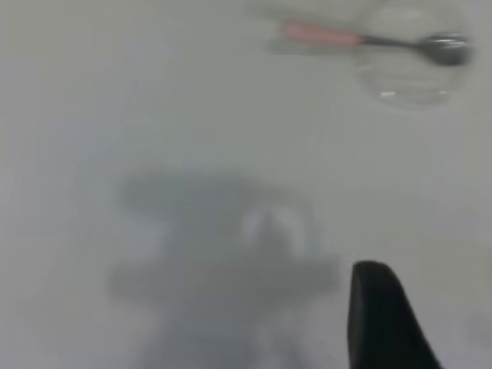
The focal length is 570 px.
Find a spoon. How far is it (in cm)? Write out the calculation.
Pixel: (447, 49)
Opposite edges: (281, 35), (470, 51)
Apparent span = √((470 - 281)² + (51 - 35)²) = 190 px
True span ≈ 14.3 cm
Distance = focal length × true span / apparent span = 570 × 14.3 / 190 = 42.9 cm
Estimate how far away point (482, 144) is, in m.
0.427
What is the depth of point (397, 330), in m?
0.095
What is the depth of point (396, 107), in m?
0.427
